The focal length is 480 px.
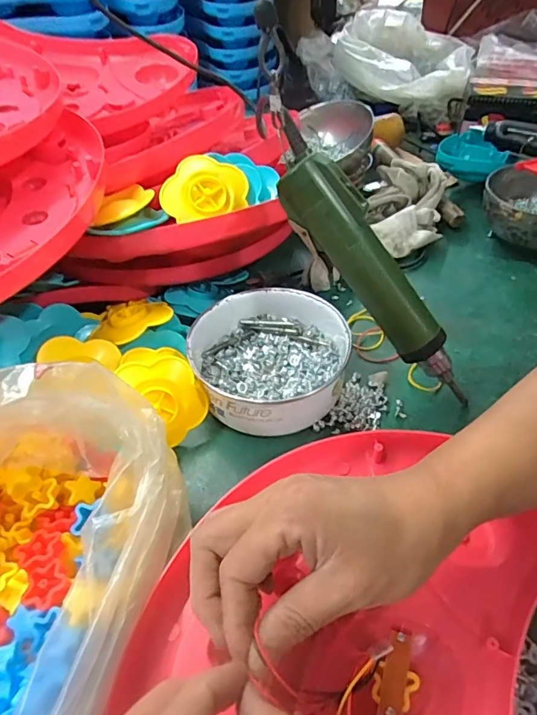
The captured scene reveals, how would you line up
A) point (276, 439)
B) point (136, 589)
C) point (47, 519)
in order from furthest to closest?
point (276, 439) > point (47, 519) > point (136, 589)

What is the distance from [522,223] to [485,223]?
0.09m

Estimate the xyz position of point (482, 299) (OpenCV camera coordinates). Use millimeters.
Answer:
(234, -64, 520)

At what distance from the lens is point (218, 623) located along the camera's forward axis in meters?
0.22

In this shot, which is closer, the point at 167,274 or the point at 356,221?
the point at 356,221

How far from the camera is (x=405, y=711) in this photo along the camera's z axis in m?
0.25

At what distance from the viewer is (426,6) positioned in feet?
2.82

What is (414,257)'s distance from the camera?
0.57 meters

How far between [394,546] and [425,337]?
221 mm

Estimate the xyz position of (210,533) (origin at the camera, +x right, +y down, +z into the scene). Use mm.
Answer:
(-29, 87, 236)

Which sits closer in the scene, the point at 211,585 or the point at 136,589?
the point at 211,585

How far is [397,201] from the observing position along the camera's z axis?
605mm

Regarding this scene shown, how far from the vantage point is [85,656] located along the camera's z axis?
0.24 metres

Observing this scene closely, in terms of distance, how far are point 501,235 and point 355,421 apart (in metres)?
0.32

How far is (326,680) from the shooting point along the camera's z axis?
26.8cm

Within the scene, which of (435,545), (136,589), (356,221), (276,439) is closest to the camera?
(435,545)

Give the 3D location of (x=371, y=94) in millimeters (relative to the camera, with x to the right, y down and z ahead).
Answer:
(177, -449, 813)

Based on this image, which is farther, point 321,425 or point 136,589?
point 321,425

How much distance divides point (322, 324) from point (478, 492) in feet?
0.83

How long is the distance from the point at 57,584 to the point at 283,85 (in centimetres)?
90.8

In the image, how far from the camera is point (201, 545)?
9.20 inches

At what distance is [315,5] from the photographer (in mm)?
902

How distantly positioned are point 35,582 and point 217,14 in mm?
847
